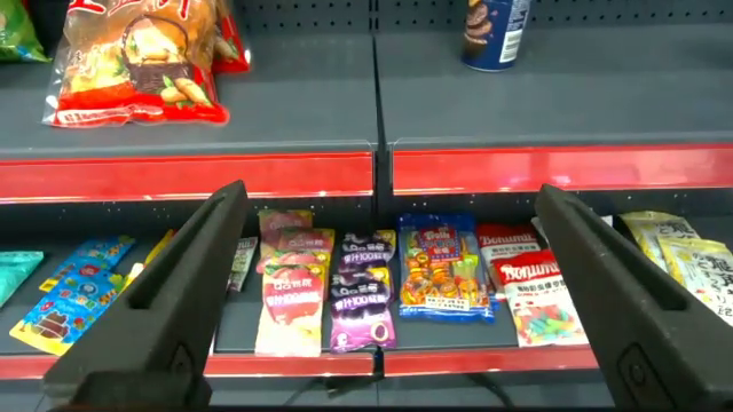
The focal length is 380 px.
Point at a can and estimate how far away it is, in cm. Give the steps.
Position in the image: (485, 28)
Edge pixels: (465, 30), (520, 37)
Apparent size = √((520 − 465)² + (37 − 30)²) = 55 px
Actual size ≈ 6.1 cm
Distance = focal length × actual size ÷ apparent size = 380 × 6.1 ÷ 55 = 42.1 cm
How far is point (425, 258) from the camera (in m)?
0.69
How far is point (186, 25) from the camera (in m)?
0.36
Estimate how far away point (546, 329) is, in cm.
61.2
